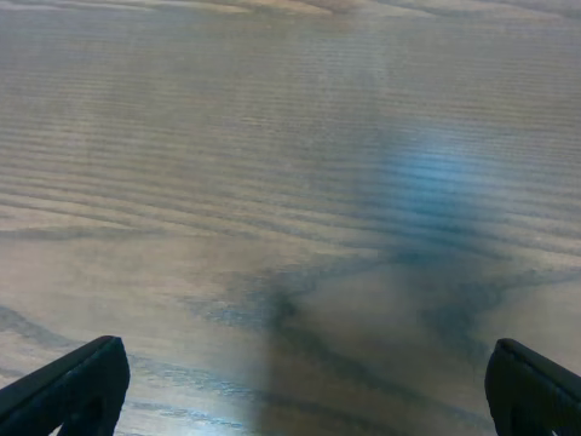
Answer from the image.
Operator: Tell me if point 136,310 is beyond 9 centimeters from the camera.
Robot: Yes
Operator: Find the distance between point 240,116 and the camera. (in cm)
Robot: 25.0 centimeters
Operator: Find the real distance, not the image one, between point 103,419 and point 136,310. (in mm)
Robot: 122 millimeters
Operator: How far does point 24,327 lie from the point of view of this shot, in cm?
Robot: 20.5 centimeters
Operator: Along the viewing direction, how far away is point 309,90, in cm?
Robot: 25.4 centimeters
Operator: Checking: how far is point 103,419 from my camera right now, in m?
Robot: 0.087 meters
